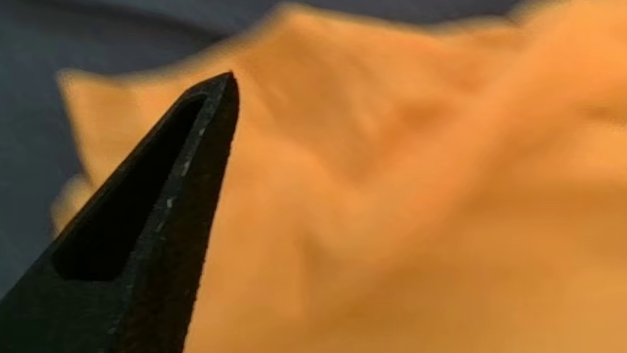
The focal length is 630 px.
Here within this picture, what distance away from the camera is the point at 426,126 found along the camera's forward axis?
20.1cm

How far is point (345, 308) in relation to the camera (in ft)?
0.632

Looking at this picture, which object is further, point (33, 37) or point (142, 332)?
point (33, 37)

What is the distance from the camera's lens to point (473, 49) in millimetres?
217

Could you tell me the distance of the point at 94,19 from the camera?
22.3cm

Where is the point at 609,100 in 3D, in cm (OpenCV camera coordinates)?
(10.9, -2.7, 22.1)

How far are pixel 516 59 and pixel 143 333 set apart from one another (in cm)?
17.0

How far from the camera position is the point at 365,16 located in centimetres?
24.0

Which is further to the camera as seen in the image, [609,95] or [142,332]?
[609,95]

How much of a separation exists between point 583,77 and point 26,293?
0.645 feet

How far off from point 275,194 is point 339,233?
23 mm

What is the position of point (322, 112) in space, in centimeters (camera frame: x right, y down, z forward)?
(0.4, -2.1, 20.5)

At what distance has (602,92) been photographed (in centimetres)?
22.0

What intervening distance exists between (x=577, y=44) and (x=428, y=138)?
0.069m

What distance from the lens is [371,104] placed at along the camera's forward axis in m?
0.203

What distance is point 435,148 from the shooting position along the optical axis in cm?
20.0

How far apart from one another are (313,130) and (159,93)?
0.179ft

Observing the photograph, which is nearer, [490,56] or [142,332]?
[142,332]

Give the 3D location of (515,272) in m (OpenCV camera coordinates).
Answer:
(0.065, 0.031, 0.199)

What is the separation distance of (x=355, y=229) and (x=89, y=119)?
0.306 ft

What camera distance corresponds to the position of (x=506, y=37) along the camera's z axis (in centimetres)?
21.8
